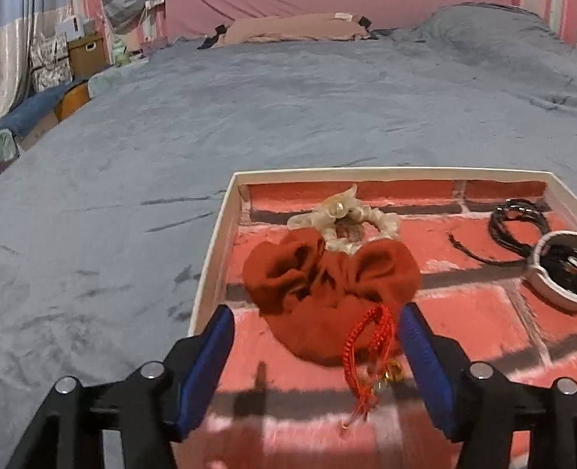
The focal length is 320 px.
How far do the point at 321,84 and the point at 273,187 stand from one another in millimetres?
409

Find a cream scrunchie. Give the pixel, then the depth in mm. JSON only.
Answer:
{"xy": [345, 221], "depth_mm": 237}

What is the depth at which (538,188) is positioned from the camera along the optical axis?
26.1cm

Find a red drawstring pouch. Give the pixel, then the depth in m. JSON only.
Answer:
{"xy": [330, 293], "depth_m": 0.165}

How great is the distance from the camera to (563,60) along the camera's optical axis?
1.685 ft

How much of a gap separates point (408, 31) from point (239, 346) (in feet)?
5.164

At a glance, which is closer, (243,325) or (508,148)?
(243,325)

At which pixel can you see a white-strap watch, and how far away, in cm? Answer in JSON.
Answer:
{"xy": [564, 270], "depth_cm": 17.6}

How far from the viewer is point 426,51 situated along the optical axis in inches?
37.93

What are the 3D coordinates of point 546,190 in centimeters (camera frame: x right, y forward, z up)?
(27.9, 26.0, 4.6)

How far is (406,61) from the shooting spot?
2.582 feet

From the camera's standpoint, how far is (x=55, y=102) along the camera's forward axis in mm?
1260

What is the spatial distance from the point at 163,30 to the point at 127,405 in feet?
6.578

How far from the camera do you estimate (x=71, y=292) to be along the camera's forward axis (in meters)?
0.216

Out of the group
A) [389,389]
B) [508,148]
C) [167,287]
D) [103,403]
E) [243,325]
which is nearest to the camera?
[103,403]

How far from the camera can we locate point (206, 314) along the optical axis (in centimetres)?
16.9

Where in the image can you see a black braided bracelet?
[518,223]

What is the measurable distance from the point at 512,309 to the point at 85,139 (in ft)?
2.146

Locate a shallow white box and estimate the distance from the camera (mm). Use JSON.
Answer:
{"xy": [211, 267], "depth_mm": 188}

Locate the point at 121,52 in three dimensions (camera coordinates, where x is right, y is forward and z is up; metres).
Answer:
(-1.050, 1.519, 1.087)

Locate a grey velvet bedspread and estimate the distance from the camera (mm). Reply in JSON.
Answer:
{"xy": [108, 174], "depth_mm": 362}

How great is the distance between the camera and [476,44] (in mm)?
844

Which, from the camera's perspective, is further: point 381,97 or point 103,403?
point 381,97
